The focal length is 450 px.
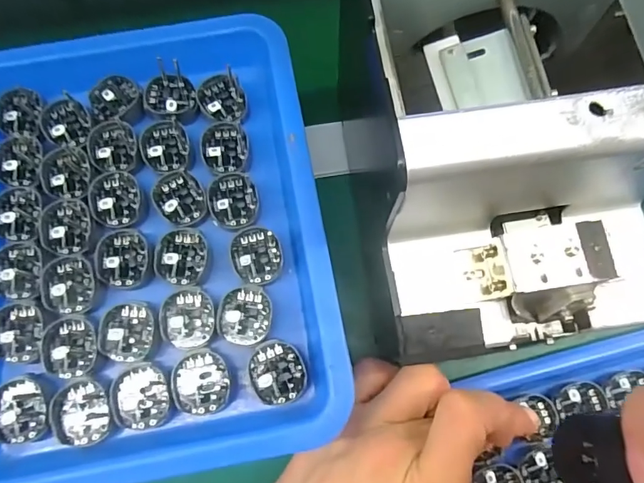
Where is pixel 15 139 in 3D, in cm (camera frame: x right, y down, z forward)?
(-16.1, -5.3, 23.7)

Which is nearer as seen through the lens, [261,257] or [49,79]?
[261,257]

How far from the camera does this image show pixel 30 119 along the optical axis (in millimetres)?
240

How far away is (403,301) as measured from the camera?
0.670 ft

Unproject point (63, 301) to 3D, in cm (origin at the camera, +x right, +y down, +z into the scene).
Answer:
(-12.2, 2.8, 21.3)

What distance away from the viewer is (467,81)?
0.18 metres

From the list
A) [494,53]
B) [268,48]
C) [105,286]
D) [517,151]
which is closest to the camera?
[517,151]

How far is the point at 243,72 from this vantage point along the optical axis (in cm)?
24.4

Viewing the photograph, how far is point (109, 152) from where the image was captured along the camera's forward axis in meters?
0.23

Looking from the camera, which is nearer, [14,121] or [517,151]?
[517,151]

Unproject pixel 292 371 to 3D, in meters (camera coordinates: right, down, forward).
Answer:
(-0.013, 0.060, 0.207)

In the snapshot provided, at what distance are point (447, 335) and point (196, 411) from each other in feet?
0.38

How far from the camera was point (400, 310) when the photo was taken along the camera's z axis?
0.20 metres

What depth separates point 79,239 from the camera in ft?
0.73

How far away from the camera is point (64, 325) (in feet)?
0.69

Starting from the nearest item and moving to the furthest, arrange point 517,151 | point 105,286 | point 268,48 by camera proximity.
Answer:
point 517,151
point 105,286
point 268,48

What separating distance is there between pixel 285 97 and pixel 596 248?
158 mm

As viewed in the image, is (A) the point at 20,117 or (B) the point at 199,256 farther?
(A) the point at 20,117

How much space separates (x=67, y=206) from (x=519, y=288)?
21.5 cm

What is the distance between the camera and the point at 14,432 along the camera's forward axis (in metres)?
0.20

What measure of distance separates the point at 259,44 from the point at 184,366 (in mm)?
169

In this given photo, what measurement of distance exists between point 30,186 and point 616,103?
262 millimetres

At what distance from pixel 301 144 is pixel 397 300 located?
0.09m
